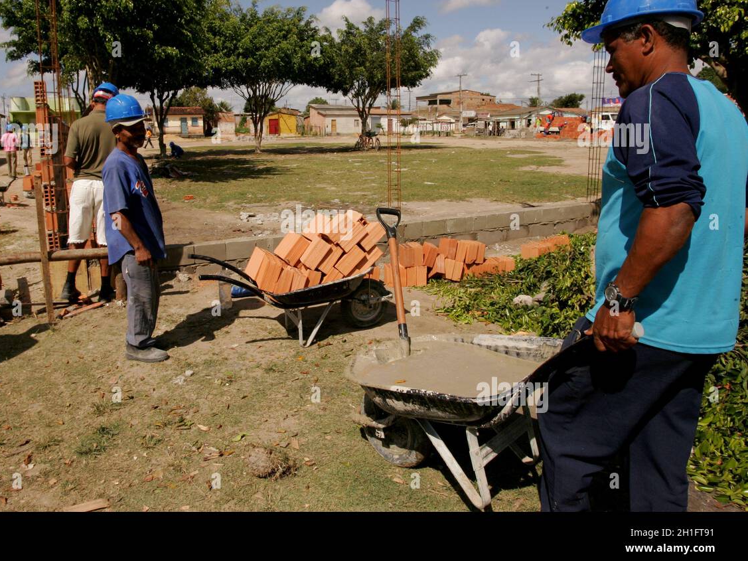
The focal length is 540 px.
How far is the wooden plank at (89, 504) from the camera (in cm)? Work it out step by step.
Edge pixels: (64, 511), (109, 502)
Actual size ≈ 24.3 cm
Size in pixels = √((109 − 64)² + (511 − 502)²) = 46 px
Distance = focal length × actual size ÷ size in pixels = 540 × 24.3 ÷ 46 = 285.3 cm
